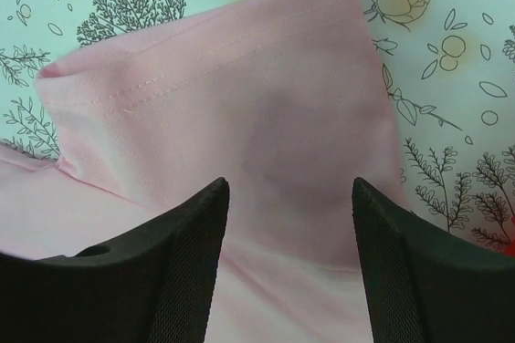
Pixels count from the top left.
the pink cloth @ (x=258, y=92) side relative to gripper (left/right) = Left
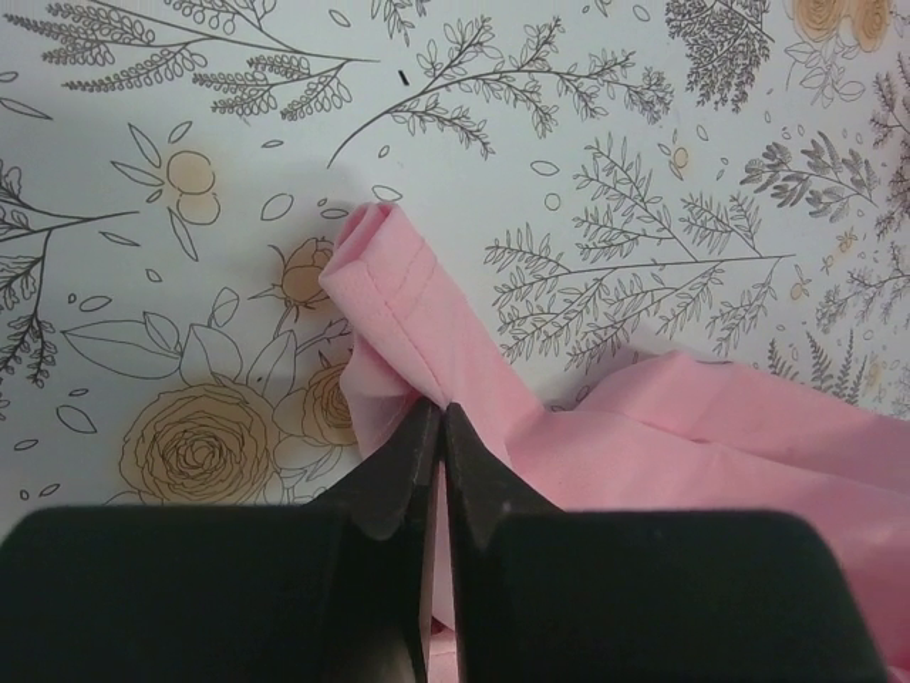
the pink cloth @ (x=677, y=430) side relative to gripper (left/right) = Right
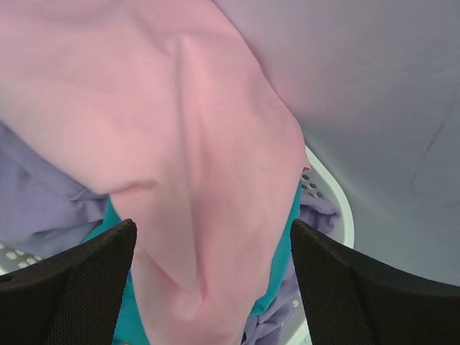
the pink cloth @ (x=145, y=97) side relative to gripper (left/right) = Left
